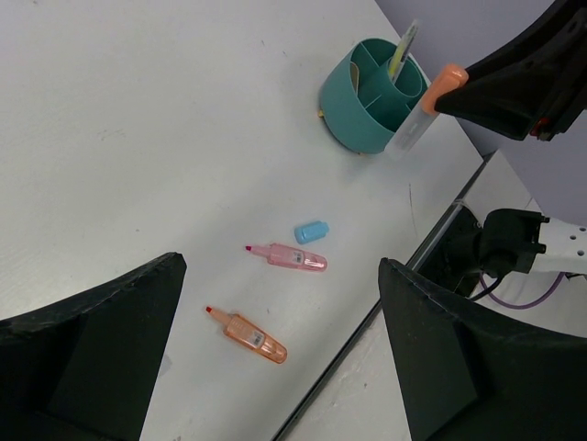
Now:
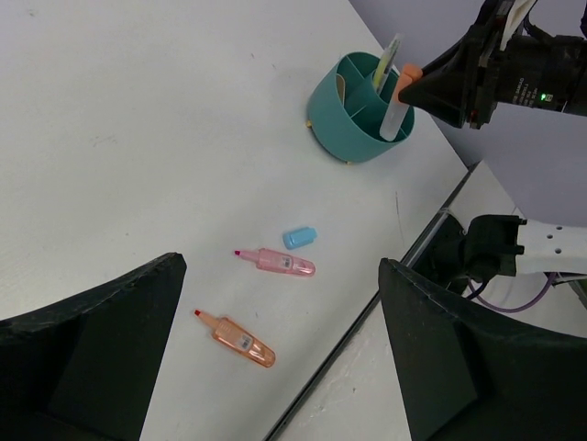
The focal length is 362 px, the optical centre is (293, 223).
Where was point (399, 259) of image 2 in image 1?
[410, 253]
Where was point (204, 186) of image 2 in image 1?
[214, 180]
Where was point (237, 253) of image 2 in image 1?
[248, 248]
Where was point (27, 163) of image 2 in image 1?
[36, 158]
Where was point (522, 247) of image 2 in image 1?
[543, 246]
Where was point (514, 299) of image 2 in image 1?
[526, 295]
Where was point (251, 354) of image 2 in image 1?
[263, 350]
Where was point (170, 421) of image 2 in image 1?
[182, 417]
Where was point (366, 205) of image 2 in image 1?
[379, 197]
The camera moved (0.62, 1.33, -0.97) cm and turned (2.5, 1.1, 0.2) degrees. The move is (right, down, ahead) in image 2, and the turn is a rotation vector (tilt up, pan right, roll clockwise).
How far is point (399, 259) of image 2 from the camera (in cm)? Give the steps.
Same point in image 1: (410, 253)
Lens distortion: small
With the camera's turn undone = (410, 253) rotated by (-2.5, -1.1, -0.2) degrees = (403, 268)
Disparity in y = 268 − 259 = 9 px, too small to triangulate
Estimated depth ≈ 59.0 cm
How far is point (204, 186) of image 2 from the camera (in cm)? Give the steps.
Same point in image 1: (214, 180)
Lens distortion: small
With the camera's turn undone = (214, 180) rotated by (-2.5, -1.1, -0.2) degrees = (207, 196)
Disparity in y = 196 − 186 = 10 px
Pixels from centre = 196 − 223 = -27 px
Depth = (focal length × move down − pixels from centre × move ahead) ÷ disparity = (362 × 1.33 − (-27) × (-0.97)) ÷ 10 = (481.46 − 26.19) ÷ 10 = 455.27 ÷ 10 = 45.5 cm
